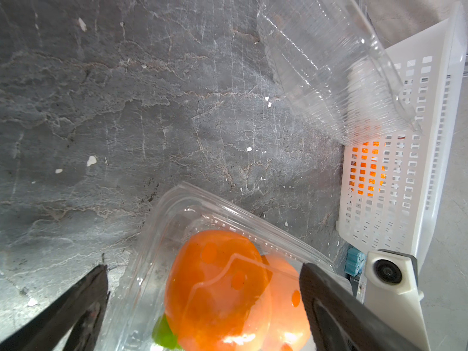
To bring the white perforated basket located at 395,168 to the orange located at 205,317, is the motion to the right or to the left in the image? left
would the white perforated basket located at 395,168 travel farther from the camera or closer to it on its way to the orange located at 205,317? closer
To get the orange located at 205,317 onto the white perforated basket located at 395,168, is the required image direction down or up? up
